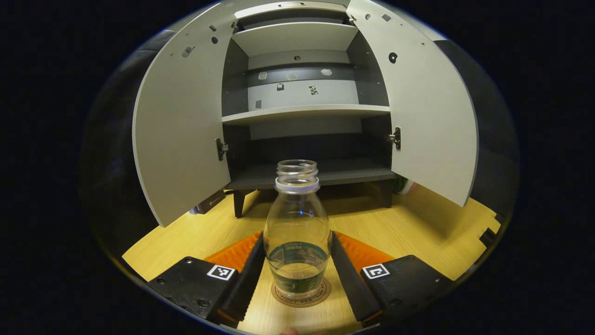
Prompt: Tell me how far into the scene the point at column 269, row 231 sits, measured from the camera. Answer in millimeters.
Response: 116

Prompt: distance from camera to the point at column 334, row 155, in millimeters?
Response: 600

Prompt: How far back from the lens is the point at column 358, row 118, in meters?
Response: 0.539

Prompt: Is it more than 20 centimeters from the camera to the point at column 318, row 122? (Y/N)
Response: Y

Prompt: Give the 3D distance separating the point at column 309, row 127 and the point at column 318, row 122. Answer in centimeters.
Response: 4.2

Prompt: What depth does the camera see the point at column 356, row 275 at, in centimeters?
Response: 6.4

